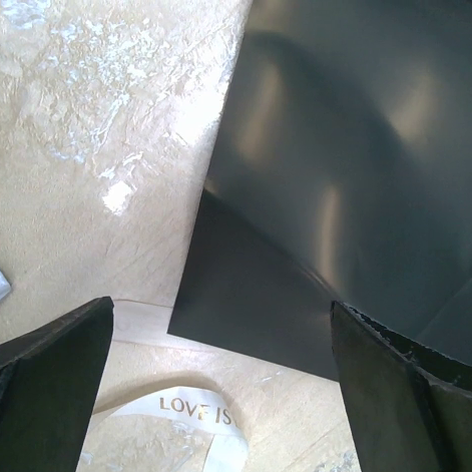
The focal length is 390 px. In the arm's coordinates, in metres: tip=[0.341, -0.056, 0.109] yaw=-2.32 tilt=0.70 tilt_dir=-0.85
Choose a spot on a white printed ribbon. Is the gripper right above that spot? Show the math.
White printed ribbon: at (198, 408)
Where the gripper would land: (214, 261)
Gap right in the picture ≈ -0.011 m
Gap up in the picture ≈ -0.092 m
Picture right, in the arm's axes = (cos(yaw), sin(yaw)) = (cos(-2.32), sin(-2.32)) = (-0.681, -0.732)
Picture up, in the arm's axes = (-sin(yaw), cos(yaw)) = (0.732, -0.681)
Move = gap right * picture right + gap up * picture up = -0.011 * (-0.681, -0.732) + (-0.092) * (0.732, -0.681) = (-0.060, 0.071) m
New position = tip + move = (0.341, -0.056) + (-0.060, 0.071) = (0.281, 0.015) m
Distance to move = sqrt((-0.060)^2 + 0.071^2) = 0.093 m
Lined up (within 0.02 m)? 0.093 >= 0.02, so no
